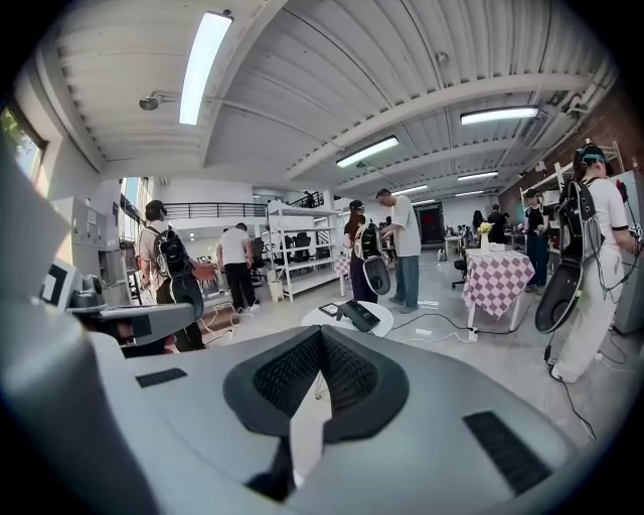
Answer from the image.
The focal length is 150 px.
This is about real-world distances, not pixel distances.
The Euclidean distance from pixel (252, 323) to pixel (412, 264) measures 243.9 cm.
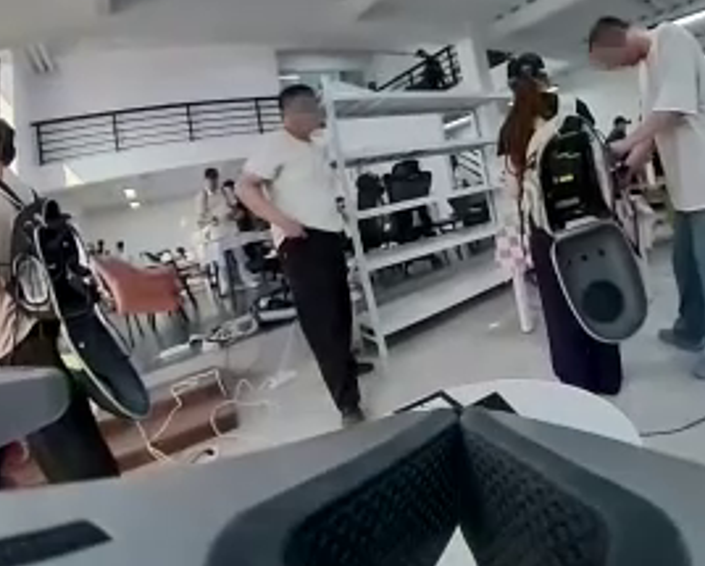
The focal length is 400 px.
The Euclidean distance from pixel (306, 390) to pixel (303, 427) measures 47.3 cm.
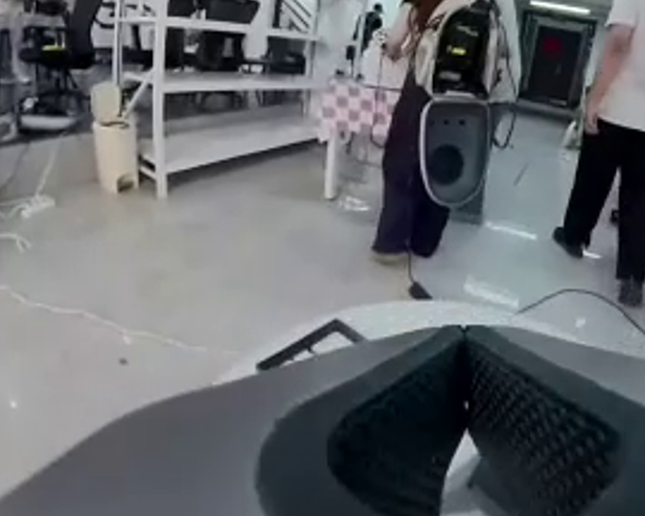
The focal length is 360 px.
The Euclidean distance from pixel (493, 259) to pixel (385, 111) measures 100.7 cm.
